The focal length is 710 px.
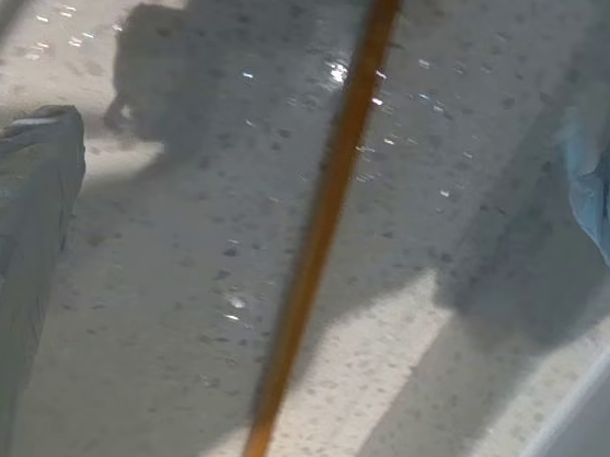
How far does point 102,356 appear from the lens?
0.213 meters

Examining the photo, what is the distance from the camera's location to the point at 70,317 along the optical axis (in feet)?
0.671

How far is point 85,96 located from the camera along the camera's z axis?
17.4 centimetres

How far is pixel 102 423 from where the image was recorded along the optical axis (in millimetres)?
225

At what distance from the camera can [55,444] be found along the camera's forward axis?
22.6 cm
